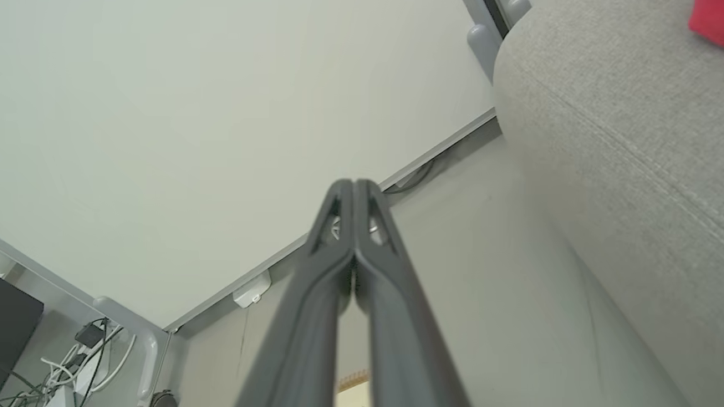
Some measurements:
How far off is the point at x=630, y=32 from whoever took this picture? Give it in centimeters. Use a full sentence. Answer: The point at x=630, y=32 appears at a camera distance of 28.2 cm.
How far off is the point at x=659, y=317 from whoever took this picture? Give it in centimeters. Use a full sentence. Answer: The point at x=659, y=317 appears at a camera distance of 26.7 cm.
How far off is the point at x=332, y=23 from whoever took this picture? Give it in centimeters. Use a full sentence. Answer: The point at x=332, y=23 appears at a camera distance of 65.7 cm.
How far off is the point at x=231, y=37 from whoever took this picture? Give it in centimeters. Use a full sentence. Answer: The point at x=231, y=37 appears at a camera distance of 64.5 cm.
